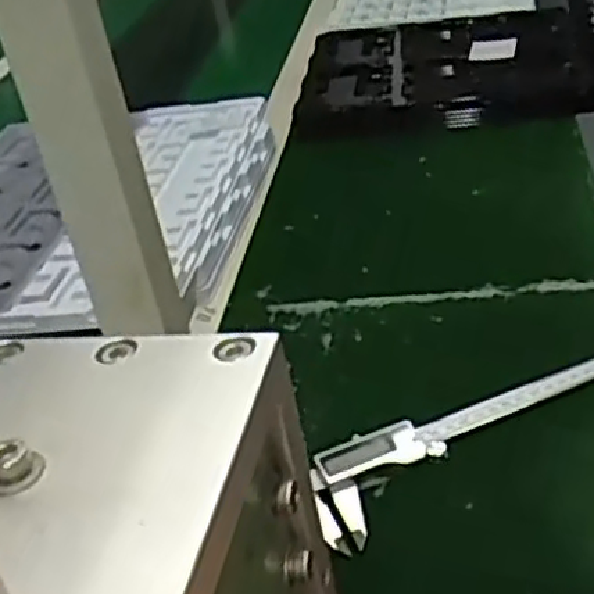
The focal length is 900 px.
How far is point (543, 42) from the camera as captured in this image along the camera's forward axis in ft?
3.227

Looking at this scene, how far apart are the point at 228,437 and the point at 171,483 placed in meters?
0.015

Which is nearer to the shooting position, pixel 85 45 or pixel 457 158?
pixel 85 45

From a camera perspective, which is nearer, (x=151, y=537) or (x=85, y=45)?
(x=151, y=537)

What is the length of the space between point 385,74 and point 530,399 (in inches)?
21.89

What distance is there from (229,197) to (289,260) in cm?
8.1

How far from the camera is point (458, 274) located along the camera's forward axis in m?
0.672

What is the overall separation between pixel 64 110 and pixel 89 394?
308 mm

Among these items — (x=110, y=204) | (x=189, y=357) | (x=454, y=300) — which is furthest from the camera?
(x=454, y=300)

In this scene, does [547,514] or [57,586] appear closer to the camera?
[57,586]

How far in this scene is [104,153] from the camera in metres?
0.501

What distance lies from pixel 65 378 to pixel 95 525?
0.178 feet

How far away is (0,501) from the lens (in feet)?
0.613

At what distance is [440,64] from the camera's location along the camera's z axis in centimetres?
99.2

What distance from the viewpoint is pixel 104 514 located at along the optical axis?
0.178 meters

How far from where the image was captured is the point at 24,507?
0.605 ft

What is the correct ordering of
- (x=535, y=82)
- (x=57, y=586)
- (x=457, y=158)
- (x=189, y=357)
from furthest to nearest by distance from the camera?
(x=535, y=82), (x=457, y=158), (x=189, y=357), (x=57, y=586)

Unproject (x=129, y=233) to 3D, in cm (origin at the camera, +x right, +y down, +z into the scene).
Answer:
(-9.4, -3.6, 52.4)

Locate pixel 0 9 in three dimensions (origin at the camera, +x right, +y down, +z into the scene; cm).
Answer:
(-14.9, -14.6, 46.9)

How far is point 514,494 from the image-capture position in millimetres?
486

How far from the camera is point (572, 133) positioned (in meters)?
0.814

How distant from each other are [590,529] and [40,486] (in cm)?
34.7

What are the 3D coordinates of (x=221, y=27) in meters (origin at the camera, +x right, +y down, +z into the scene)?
(-0.218, -0.789, 2.648)
